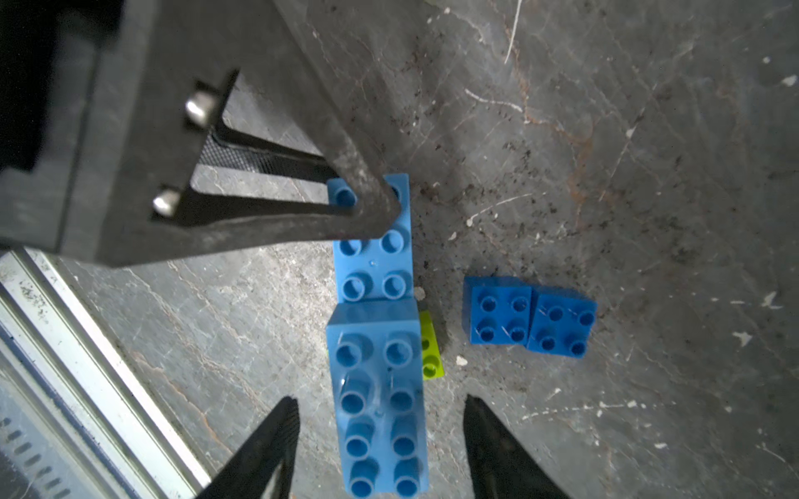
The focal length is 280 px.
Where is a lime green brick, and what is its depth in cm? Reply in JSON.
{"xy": [431, 357], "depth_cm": 15.9}
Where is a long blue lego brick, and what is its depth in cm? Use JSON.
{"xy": [373, 329], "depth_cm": 8.9}
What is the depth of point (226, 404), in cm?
19.4
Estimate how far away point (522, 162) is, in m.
0.156
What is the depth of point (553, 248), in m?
0.165
